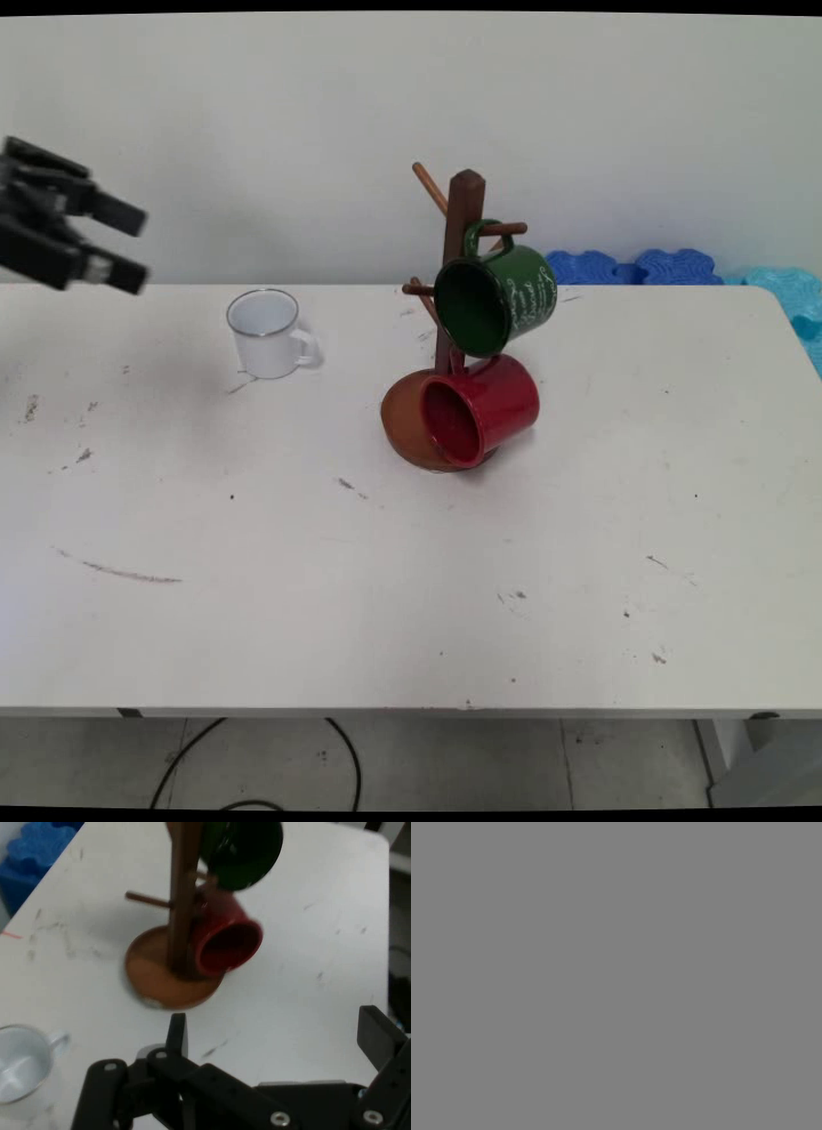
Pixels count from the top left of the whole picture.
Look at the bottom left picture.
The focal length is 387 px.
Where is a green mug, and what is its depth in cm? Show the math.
Pixel: (245, 851)
Opposite edges: (201, 856), (278, 856)
Apparent span = 278 − 201 = 77 px
Physical span ≈ 8.0 cm
Distance = focal length × physical span / apparent span = 387 × 8.0 / 77 = 40.2 cm
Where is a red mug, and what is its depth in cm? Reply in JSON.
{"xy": [225, 942], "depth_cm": 54.6}
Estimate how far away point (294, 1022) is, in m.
0.55
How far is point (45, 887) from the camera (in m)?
0.63
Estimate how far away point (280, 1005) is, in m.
0.56
